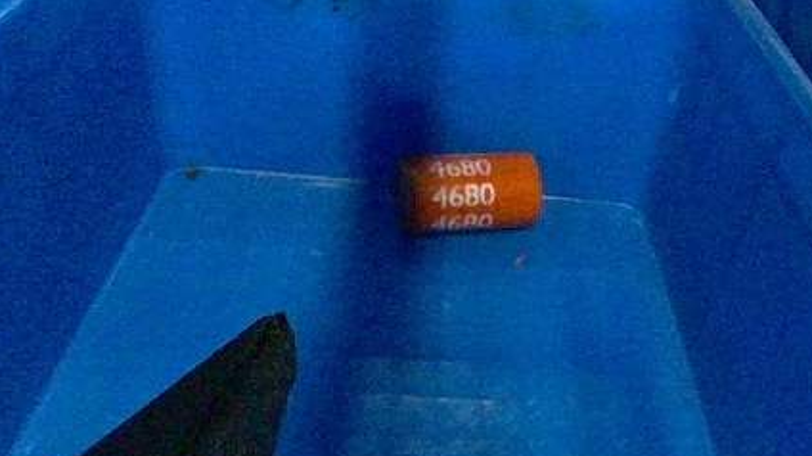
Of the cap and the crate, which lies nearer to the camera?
The crate

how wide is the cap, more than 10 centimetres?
No

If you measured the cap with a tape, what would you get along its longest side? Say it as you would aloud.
Eight centimetres

